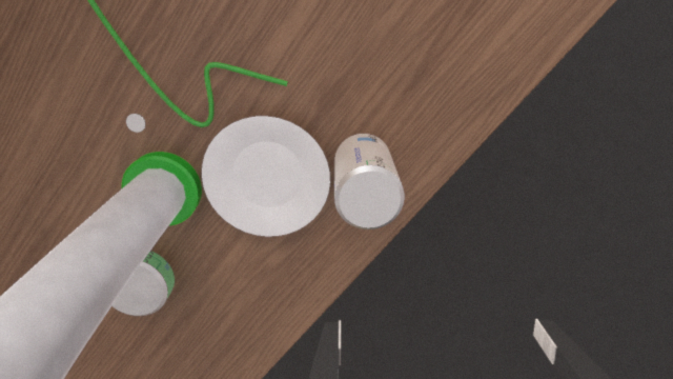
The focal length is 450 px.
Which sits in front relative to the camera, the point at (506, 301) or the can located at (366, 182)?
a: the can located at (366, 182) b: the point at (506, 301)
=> a: the can located at (366, 182)
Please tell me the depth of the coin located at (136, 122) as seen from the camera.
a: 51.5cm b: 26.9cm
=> a: 51.5cm
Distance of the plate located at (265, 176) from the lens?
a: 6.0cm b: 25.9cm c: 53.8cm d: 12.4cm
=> c: 53.8cm
